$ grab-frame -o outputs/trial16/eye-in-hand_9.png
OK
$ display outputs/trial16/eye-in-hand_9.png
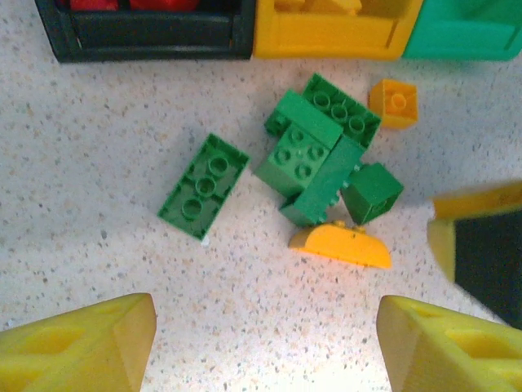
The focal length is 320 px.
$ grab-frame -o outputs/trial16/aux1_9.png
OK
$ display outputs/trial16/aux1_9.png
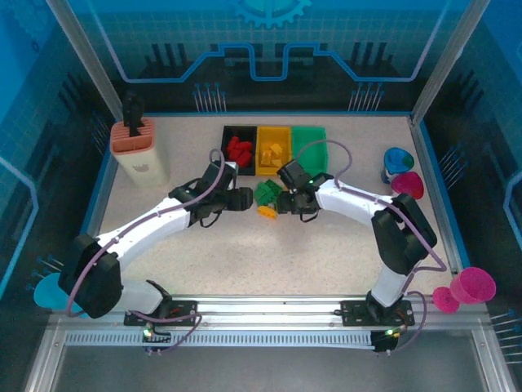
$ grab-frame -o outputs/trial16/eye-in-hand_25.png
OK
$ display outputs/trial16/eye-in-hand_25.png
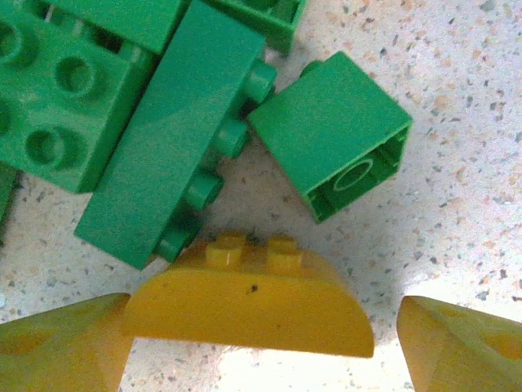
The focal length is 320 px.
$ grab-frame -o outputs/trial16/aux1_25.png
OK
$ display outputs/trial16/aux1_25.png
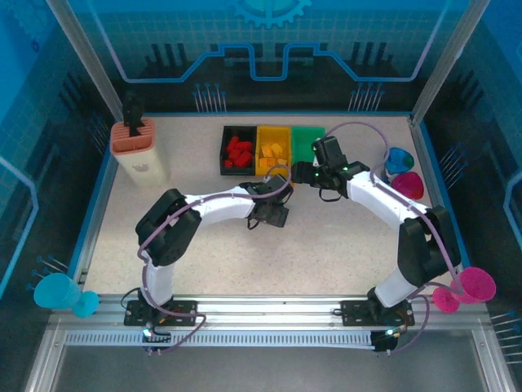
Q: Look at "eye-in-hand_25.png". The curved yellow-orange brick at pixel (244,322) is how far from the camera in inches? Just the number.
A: 3.0
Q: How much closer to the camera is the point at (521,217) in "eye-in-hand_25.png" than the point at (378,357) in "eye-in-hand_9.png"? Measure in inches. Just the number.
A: 5.0
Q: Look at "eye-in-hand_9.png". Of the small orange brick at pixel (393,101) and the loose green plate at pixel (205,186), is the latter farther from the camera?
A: No.
